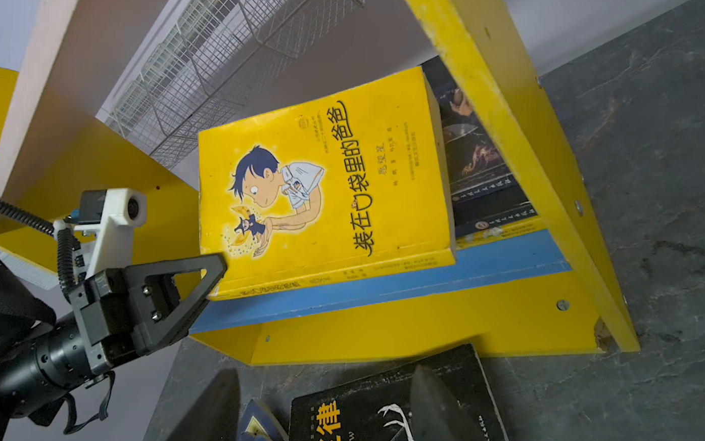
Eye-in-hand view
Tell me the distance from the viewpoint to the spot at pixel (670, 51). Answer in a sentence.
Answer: The camera is separated from the spot at pixel (670, 51) by 0.398 meters.
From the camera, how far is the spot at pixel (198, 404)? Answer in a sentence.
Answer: Looking through the camera, the spot at pixel (198, 404) is about 0.077 meters away.
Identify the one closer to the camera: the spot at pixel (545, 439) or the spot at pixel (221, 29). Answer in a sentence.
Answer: Checking the spot at pixel (545, 439) against the spot at pixel (221, 29), the one with less depth is the spot at pixel (545, 439).
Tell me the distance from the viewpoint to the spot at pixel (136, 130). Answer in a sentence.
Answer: Along the camera's viewing axis, the spot at pixel (136, 130) is 0.671 meters out.
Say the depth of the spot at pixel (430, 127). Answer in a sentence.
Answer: Relative to the camera, the spot at pixel (430, 127) sits at a depth of 0.236 meters.
